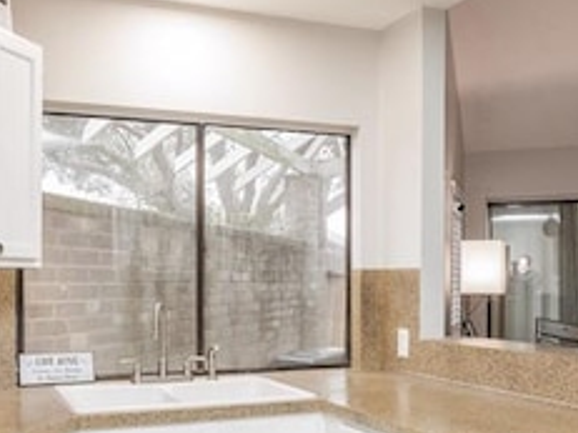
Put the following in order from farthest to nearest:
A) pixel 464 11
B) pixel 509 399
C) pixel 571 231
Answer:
pixel 571 231, pixel 464 11, pixel 509 399

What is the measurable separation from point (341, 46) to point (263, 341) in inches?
54.0

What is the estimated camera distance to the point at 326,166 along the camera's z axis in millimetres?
3391

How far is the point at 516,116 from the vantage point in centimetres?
604

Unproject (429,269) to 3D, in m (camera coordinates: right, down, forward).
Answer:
(0.58, 0.23, 3.03)

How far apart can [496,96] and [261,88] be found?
126 inches

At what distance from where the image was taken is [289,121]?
3.18 meters

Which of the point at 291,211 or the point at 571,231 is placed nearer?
the point at 291,211

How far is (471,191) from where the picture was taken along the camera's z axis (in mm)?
6691

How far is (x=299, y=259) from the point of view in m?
3.28

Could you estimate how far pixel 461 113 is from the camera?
6162 mm

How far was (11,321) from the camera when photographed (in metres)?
2.55

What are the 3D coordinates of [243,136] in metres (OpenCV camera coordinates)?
(-0.22, -0.35, 3.22)

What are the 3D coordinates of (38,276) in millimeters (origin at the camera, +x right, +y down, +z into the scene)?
(-984, 241, 2680)

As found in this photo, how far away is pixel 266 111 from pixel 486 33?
6.74ft

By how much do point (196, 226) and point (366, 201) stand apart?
820mm

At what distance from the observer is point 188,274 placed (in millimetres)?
2996

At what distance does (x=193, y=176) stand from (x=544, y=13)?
240 cm

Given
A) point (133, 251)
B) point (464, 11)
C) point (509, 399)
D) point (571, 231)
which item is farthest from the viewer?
point (571, 231)

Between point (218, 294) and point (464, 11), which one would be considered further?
point (464, 11)

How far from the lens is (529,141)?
636 centimetres

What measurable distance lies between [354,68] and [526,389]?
5.28 feet
